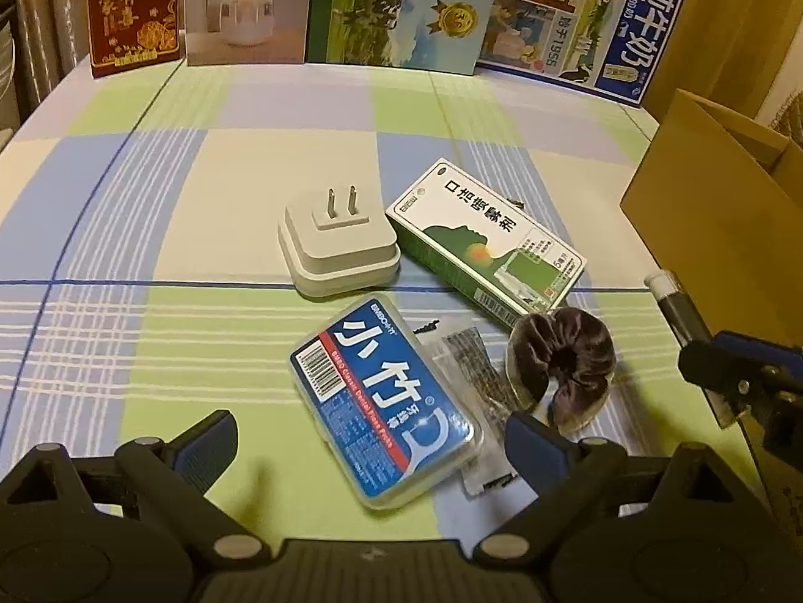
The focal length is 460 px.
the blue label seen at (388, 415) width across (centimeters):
4.8
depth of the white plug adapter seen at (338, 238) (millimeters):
247
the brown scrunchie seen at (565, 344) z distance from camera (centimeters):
21.1
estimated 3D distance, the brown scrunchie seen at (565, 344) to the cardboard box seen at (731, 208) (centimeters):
17.4
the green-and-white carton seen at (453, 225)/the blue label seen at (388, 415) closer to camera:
blue label
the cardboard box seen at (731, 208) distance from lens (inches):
9.3
